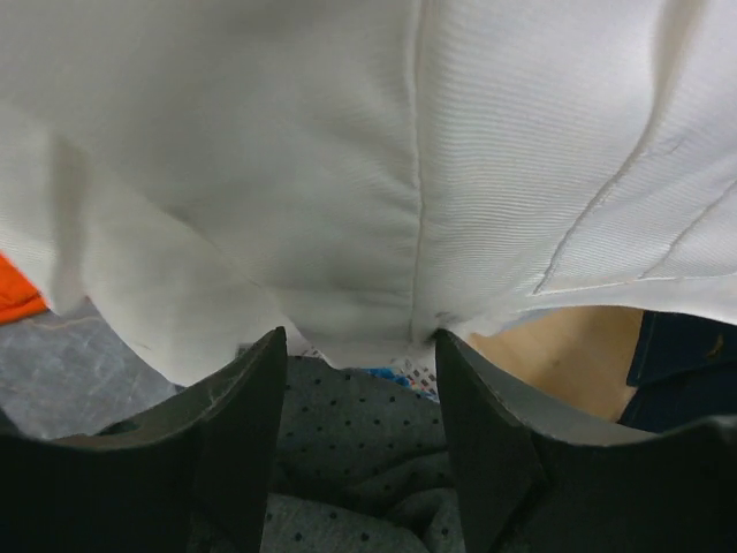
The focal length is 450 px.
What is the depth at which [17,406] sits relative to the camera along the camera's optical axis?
15.53 inches

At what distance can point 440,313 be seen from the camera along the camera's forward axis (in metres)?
0.14

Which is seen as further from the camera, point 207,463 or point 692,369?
point 692,369

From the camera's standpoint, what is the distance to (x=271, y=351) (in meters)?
0.12

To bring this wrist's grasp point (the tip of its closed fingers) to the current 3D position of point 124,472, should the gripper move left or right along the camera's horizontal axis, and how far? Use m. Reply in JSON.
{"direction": "left", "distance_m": 0.025}

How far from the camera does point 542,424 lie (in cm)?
7.4

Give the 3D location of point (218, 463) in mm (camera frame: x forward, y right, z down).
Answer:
(80, -27, 33)

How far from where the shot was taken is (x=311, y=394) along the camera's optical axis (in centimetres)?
32.0

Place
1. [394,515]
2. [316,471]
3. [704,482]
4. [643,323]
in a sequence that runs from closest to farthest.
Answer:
[704,482], [394,515], [316,471], [643,323]

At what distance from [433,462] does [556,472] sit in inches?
11.19

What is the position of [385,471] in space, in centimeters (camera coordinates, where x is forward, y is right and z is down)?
(32.5, 1.4, 14.1)

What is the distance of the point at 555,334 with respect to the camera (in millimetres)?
513

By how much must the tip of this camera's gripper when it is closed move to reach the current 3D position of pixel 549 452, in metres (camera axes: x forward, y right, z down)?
(-0.090, 0.026, 0.002)

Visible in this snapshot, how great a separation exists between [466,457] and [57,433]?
0.42 metres

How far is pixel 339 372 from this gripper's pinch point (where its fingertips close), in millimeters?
181

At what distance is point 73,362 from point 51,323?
4.5 centimetres

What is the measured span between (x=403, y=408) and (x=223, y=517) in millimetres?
260

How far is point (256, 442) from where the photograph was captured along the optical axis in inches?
4.22

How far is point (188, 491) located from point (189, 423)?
0.040 feet

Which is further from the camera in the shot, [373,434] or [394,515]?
[373,434]

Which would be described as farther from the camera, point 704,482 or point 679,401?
point 679,401

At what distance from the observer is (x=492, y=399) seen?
88mm

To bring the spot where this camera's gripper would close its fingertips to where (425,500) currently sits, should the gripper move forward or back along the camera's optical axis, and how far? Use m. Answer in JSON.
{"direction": "forward", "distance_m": 0.133}

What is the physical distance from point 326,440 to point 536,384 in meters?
0.26

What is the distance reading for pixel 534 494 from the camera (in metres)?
0.06

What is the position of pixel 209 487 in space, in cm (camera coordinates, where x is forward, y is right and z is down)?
(7.6, -2.7, 3.6)

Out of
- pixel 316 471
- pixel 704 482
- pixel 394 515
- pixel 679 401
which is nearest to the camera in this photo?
pixel 704 482
